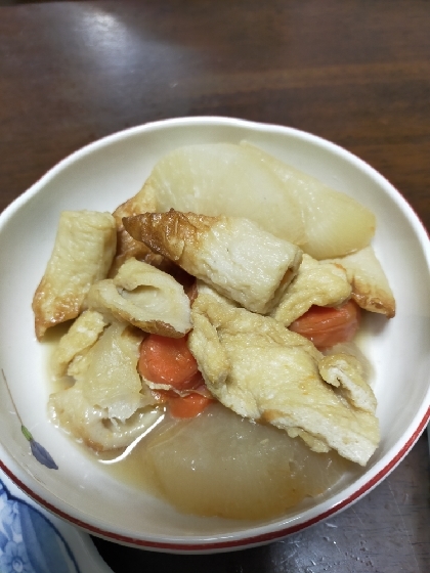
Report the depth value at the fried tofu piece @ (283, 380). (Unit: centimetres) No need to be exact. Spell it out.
twenty centimetres
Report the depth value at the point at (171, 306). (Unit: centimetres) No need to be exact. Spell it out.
twenty-one centimetres
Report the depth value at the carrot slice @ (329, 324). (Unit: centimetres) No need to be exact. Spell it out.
twenty-two centimetres
